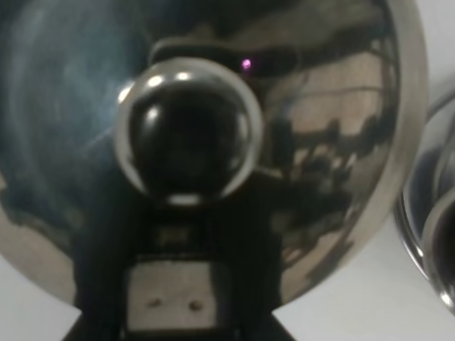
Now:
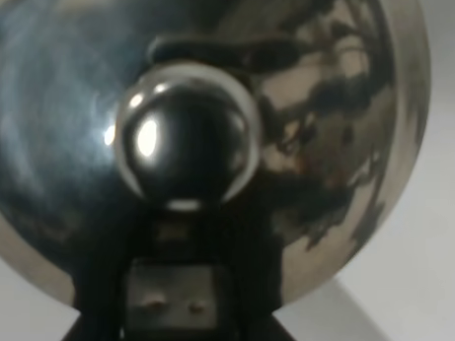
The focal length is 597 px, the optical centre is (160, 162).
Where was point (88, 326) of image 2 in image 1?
on the gripper
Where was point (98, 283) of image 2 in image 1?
moved
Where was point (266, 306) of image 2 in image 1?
on the gripper
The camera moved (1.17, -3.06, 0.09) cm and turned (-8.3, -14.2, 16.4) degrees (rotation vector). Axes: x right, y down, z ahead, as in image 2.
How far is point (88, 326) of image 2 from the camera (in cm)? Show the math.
In image 1: it moves with the camera, so can't triangulate
Estimated depth ≈ 10.0 cm
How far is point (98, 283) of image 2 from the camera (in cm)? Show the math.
In image 1: it moved, so can't triangulate
Estimated depth ≈ 9.9 cm
